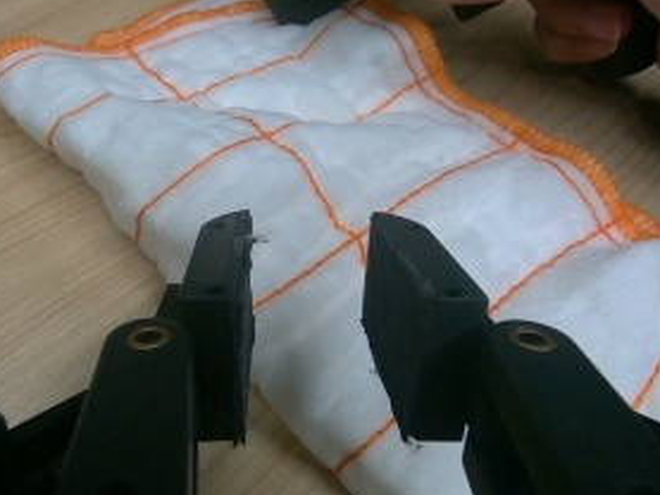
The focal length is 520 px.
Tell me the distance between the camera and pixel (656, 170). Round it. Don't use digits.

Twenty-one centimetres

Tell me the distance between the camera and pixel (294, 393). Round it. Don't use digits.

Thirteen centimetres

Tell me the distance between the camera and pixel (17, 470). Round it. Don't use digits.

Six centimetres

Tell me the distance between the camera and pixel (411, 286). Round it. Don't use digits.

Eight centimetres

Tell me the distance between the camera and pixel (649, 236). Round it. Don't use digits.

Nineteen centimetres

Tell me the distance between the camera and pixel (122, 41). Round it. Don't use digits.

Nineteen centimetres

How far does pixel (25, 486) lie from the point of view of this shot? Round it. Don't use digits.

Six centimetres

From pixel (294, 393), how far is pixel (25, 486)? Round it. Don't use digits.

Eight centimetres

